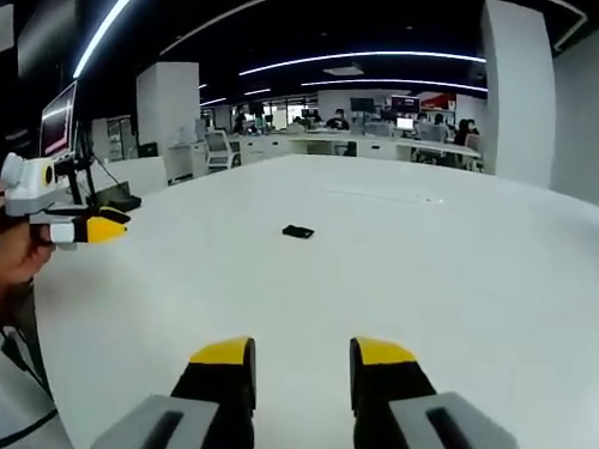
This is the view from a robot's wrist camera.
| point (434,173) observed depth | 0.76 m |
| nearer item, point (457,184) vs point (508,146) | point (457,184) |
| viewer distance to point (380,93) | 5.19 m |
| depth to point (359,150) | 2.37 m |
